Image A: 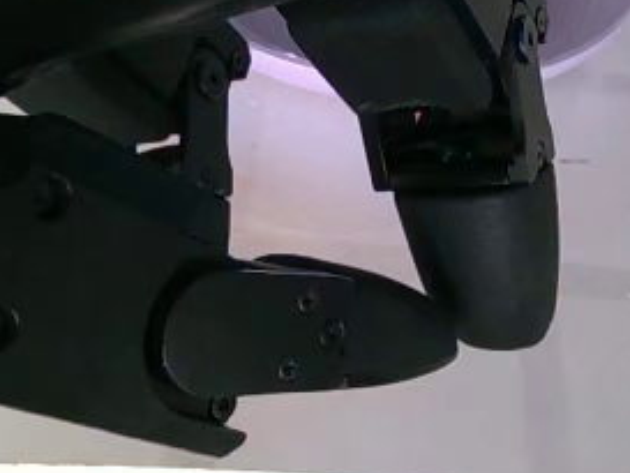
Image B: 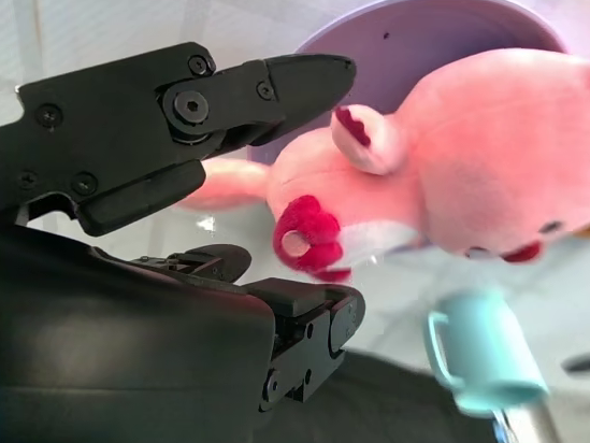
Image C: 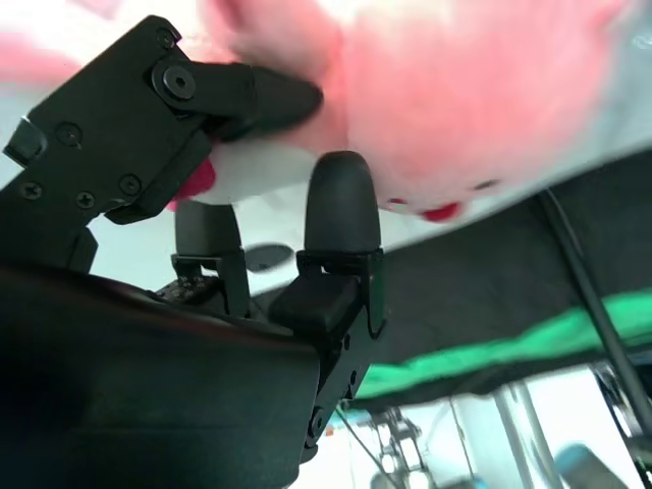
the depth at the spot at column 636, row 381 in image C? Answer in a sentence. The depth is 42.4 cm.
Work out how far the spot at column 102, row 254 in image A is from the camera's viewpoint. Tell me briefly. Estimated at 9.6 cm.
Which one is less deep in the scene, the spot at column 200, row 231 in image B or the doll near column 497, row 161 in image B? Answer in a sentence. The doll near column 497, row 161 in image B is closer to the camera.
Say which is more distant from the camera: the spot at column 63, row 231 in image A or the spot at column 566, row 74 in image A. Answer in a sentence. The spot at column 566, row 74 in image A sits farther back.
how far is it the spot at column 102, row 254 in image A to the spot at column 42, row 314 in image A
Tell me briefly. Around 0.9 cm, point to point.
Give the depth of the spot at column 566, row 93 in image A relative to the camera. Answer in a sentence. I'd estimate 31.3 cm.
